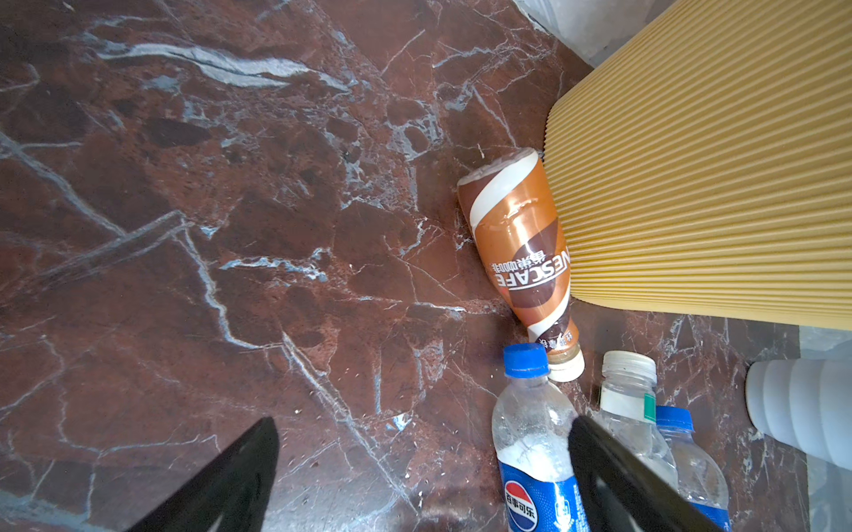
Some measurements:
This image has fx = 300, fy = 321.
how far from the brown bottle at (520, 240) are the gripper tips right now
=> approx. 13.1cm
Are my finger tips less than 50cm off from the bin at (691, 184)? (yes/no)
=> yes
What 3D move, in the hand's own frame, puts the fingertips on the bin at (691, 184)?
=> 15.3cm right, 5.0cm up, 10.7cm forward
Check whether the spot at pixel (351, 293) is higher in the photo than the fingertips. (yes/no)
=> yes
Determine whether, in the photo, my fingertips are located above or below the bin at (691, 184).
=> below
